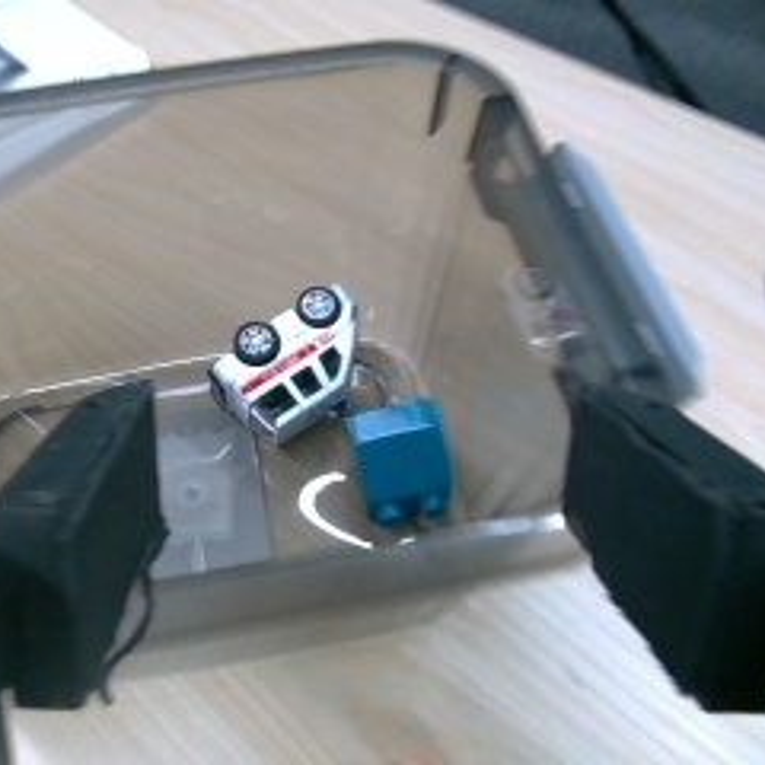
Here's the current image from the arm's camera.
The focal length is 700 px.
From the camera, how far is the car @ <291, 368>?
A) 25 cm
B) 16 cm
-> A) 25 cm
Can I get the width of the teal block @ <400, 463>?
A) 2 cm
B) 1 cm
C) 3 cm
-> C) 3 cm
